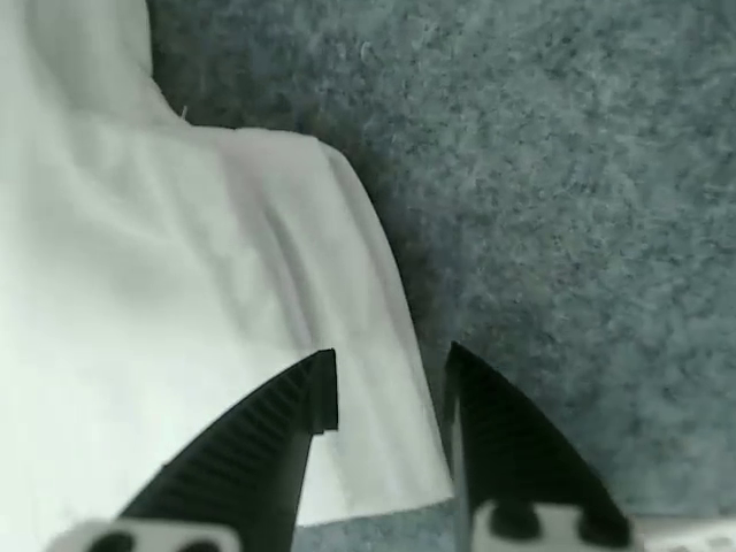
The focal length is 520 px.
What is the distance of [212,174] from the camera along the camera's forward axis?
120 millimetres

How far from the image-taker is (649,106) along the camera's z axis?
11.4cm

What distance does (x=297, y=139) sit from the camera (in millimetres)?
117

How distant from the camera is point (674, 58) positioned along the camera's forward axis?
4.34 inches

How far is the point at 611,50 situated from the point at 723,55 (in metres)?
0.03

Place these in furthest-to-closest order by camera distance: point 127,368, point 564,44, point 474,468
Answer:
point 127,368 > point 564,44 > point 474,468

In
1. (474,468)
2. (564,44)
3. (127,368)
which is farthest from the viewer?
(127,368)

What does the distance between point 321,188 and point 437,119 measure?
3.0 cm

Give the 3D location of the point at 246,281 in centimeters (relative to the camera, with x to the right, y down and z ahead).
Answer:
(-3.0, 0.1, 13.0)

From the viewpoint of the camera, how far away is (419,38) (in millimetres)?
109

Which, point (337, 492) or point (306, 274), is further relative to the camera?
point (337, 492)

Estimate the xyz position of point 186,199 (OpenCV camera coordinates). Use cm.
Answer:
(-4.2, -1.8, 12.2)

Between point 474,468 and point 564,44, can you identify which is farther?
point 564,44

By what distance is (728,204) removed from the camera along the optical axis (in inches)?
4.76

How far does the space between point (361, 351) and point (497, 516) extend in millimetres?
67

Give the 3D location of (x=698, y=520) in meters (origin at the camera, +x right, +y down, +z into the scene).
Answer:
(0.089, 0.065, 0.139)

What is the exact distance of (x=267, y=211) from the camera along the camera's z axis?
0.12m

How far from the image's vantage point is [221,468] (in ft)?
0.29

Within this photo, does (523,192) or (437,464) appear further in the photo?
(437,464)

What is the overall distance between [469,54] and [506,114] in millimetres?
15

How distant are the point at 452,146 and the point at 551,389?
2.74 inches

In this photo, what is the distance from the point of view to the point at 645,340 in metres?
0.13

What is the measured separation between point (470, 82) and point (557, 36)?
0.77 inches
